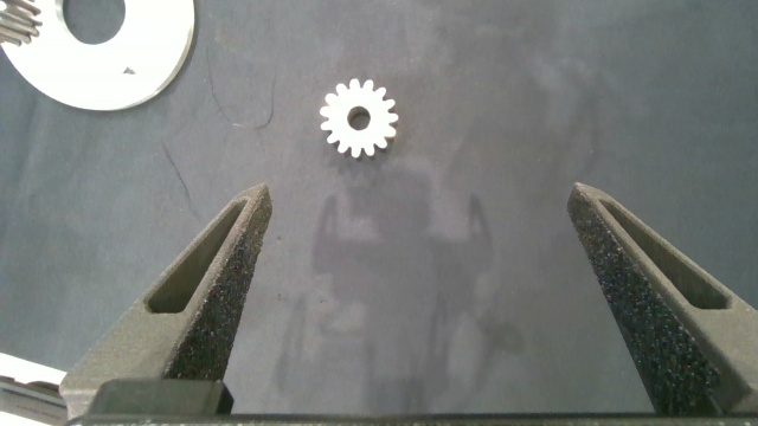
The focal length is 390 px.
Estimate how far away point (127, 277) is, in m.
0.294
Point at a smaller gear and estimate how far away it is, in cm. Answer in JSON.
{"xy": [359, 114], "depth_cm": 26.2}
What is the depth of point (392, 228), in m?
0.285
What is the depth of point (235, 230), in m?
0.100
